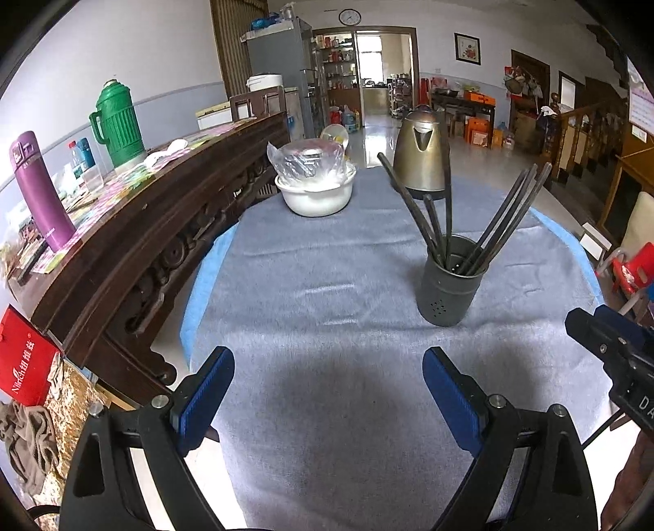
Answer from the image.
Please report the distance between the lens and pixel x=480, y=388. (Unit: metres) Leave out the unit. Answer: 0.072
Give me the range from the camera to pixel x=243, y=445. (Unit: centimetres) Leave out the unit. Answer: 22.9
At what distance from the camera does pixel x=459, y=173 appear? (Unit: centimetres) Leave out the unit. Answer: 211.1
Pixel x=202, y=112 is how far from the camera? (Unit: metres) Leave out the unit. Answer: 1.311
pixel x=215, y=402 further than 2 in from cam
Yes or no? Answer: Yes
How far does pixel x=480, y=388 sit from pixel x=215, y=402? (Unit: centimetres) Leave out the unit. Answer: 10.0
